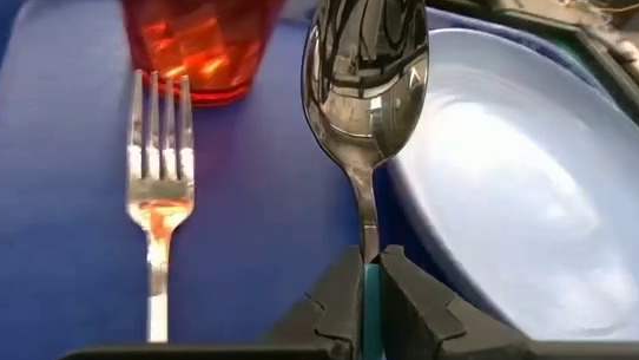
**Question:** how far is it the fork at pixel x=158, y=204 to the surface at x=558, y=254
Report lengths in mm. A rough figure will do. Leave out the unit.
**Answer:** 207

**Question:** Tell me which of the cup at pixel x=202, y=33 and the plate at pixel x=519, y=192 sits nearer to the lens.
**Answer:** cup

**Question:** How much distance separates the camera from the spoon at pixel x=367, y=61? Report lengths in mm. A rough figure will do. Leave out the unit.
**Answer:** 108

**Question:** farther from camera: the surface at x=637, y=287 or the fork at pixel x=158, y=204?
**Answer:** surface at x=637, y=287

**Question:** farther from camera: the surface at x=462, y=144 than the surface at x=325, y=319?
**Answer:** yep

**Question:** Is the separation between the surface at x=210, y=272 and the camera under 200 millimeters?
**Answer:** yep

